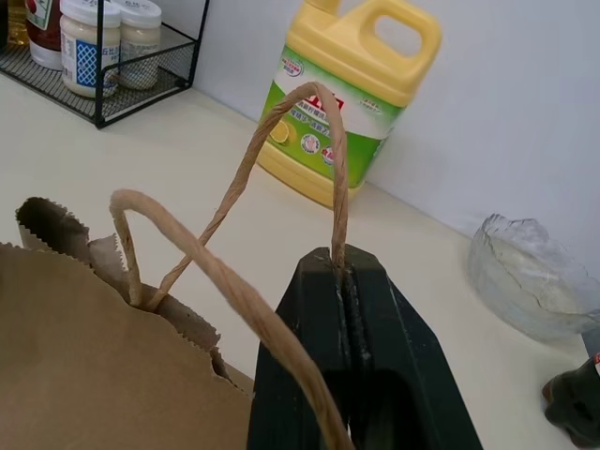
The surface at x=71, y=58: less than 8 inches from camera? no
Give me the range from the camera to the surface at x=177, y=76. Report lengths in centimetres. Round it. 53
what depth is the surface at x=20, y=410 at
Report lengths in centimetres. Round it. 15
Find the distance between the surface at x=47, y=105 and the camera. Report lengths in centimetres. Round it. 40
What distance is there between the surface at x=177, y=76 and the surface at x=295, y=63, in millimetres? 218
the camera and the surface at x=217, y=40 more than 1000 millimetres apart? no
